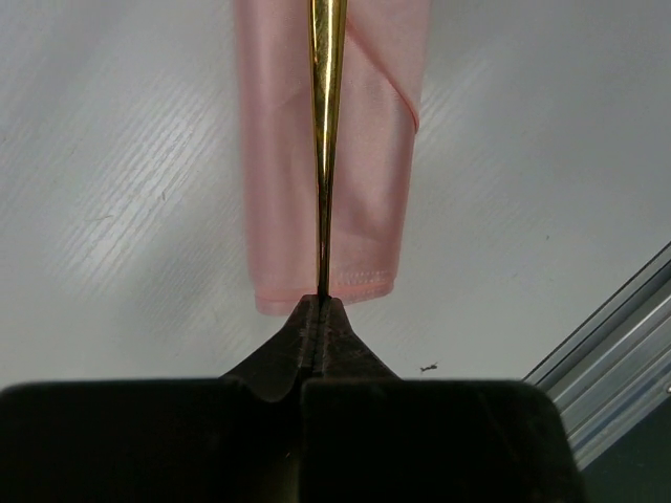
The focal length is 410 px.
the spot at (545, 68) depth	21.4 centimeters
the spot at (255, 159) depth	20.2 centimeters
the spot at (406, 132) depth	19.9 centimeters
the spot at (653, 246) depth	27.6 centimeters
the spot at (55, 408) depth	3.3 centimeters
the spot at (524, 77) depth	21.4 centimeters
